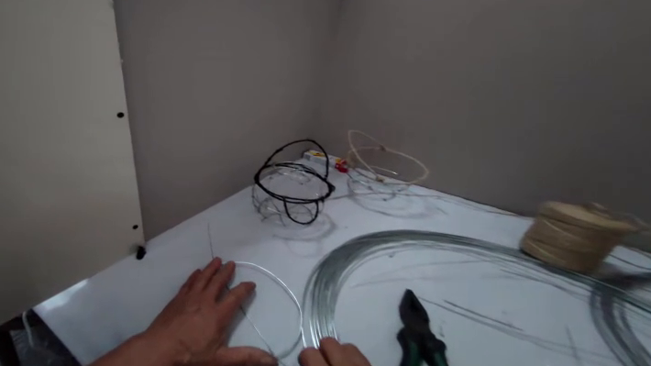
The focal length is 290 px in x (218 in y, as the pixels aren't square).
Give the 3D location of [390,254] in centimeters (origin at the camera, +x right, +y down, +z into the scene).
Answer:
(8.1, 13.8, 57.1)

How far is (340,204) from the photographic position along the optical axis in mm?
682

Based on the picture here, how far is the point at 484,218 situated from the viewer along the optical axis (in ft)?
2.420

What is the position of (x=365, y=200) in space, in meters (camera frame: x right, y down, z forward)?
(0.070, 0.043, 0.717)

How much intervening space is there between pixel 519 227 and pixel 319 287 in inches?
16.55

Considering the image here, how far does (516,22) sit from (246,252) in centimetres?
94.4

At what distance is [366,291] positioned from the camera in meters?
0.493

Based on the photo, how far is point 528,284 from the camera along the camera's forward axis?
1.980 ft

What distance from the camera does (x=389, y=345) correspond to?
0.439m

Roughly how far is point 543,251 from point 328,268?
0.321 m

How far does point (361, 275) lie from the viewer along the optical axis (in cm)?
51.7

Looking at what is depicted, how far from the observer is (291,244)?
1.732ft

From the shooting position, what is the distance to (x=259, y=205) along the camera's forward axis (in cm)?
58.1

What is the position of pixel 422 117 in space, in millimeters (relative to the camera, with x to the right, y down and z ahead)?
(219, -215, 845)

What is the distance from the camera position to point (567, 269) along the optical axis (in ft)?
2.142

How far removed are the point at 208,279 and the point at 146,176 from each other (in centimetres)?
19.3
